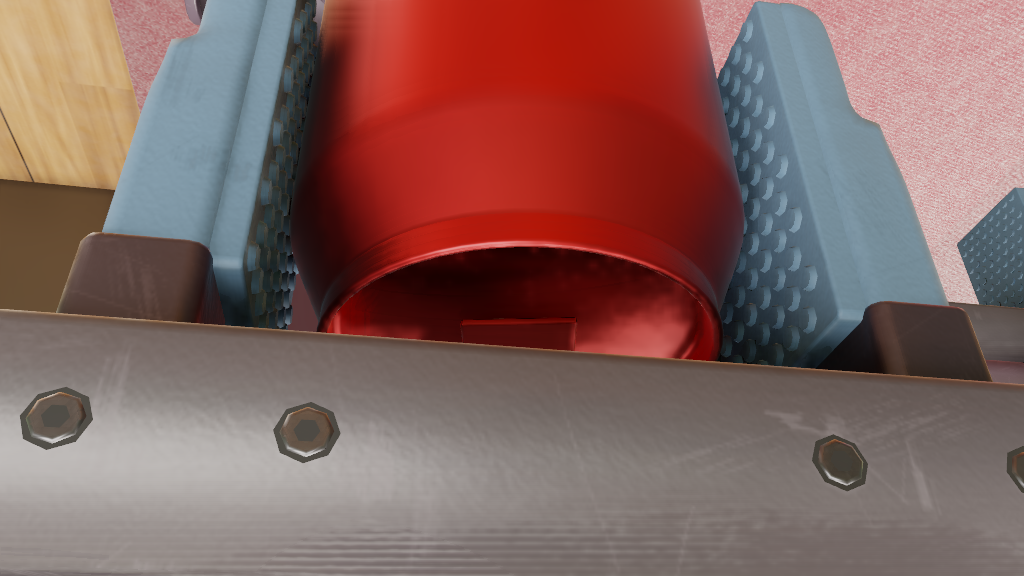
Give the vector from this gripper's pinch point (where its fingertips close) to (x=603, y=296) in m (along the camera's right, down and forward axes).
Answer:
(0.010, 0.033, -0.030)

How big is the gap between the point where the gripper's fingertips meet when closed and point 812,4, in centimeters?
156.5

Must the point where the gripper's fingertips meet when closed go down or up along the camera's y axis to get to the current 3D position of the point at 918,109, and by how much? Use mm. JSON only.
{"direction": "up", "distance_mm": 338}

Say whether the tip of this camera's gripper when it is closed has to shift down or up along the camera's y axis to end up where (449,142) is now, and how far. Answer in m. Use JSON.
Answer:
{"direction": "down", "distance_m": 0.017}

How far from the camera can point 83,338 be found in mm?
64

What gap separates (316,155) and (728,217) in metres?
0.049

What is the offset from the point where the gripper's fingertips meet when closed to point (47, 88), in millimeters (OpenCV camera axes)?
(-941, -371, 1564)

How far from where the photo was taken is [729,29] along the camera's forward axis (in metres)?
1.559

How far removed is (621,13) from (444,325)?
0.043 meters

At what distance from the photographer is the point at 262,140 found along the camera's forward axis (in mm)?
87

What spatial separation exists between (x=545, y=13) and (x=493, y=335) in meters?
0.038

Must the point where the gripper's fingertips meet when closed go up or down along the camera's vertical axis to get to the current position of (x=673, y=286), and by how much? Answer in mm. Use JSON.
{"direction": "down", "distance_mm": 32}

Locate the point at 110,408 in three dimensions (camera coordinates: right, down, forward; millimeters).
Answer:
(-30, 9, 62)

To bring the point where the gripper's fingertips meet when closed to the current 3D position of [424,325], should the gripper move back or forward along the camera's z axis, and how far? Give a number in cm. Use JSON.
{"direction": "back", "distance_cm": 2.6}

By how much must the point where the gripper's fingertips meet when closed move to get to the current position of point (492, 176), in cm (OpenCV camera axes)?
(-0.3, 2.1, -4.1)

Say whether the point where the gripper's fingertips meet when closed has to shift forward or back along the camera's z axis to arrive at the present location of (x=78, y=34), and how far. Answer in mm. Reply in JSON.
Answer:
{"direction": "forward", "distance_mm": 1453}

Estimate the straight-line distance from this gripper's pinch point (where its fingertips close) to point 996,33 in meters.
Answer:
1.766

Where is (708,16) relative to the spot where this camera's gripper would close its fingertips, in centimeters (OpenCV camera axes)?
(36.0, -46.5, 140.6)

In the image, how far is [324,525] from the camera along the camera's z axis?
0.195 feet

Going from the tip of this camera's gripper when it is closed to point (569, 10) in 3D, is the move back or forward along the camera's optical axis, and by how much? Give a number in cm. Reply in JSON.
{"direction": "back", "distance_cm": 3.2}
